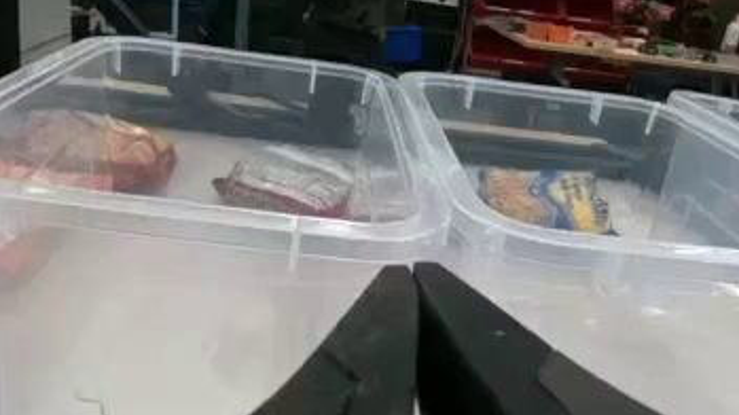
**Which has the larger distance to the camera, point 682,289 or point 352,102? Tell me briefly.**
Point 352,102, I'd say.

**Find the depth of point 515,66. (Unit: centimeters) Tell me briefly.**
326.5 cm from the camera.

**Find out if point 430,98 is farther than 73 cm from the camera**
no

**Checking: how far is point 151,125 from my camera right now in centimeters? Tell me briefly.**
Somewhere near 41.0 cm.

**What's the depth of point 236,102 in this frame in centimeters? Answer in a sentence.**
I'd say 41.3 cm.

